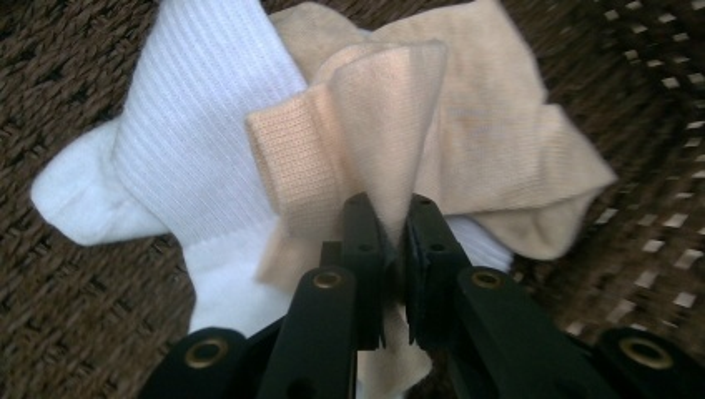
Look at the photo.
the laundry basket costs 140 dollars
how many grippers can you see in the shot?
there's one gripper.
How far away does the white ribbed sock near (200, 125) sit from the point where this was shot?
0.114 meters.
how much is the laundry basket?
140 dollars
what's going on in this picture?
a black robot gripper is pinching a beige sock above a few other white and beige socks in a dark brown woven basket.
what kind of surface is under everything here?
dark brown woven wicker
